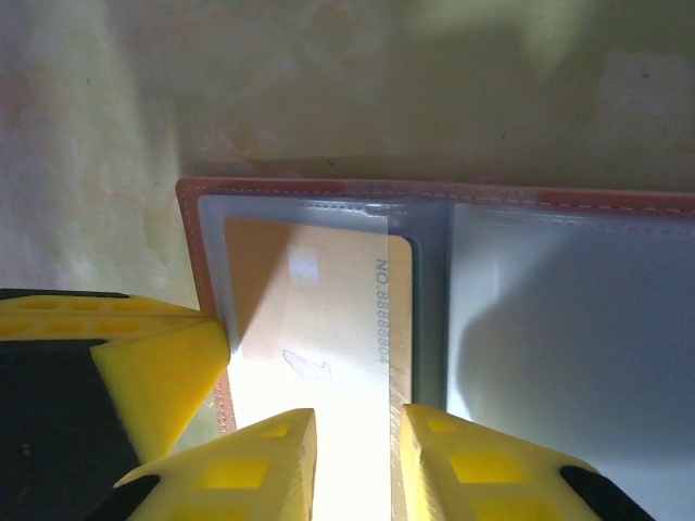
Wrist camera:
| the yellow credit card at (314, 294) z distance from camera | 10.5 cm |
| the surface at (488, 114) z distance from camera | 8.1 cm |
| the surface at (488, 26) z distance from camera | 7.6 cm |
